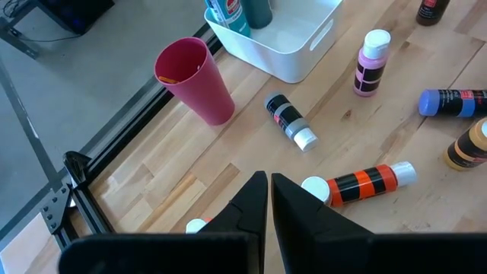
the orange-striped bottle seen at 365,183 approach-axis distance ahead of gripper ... 15 centimeters
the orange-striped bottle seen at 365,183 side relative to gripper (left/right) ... Right
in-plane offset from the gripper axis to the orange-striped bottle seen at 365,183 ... Right by 13 centimeters, down by 9 centimeters
